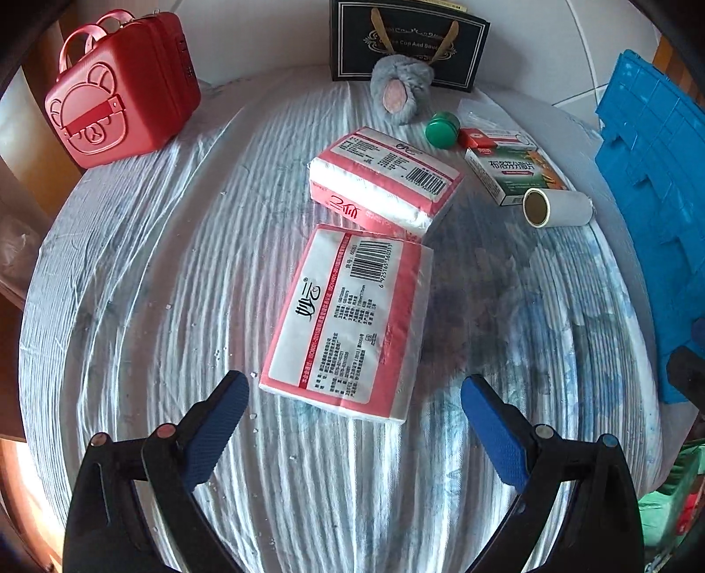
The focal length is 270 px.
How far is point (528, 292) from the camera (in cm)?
21.5
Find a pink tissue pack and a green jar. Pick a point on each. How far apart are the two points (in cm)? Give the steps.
Pink tissue pack: pixel (343, 353), depth ≈ 14.3 cm
Green jar: pixel (444, 126), depth ≈ 26.1 cm
Difference in the image plane ≈ 26.1 cm
Depth difference = 26.1 − 14.3 = 11.8 cm
Total distance = √(difference in the image plane² + depth difference²) = √(26.1² + 11.8²) = 28.6 cm
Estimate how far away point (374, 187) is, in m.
0.193
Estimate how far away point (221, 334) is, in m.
0.193
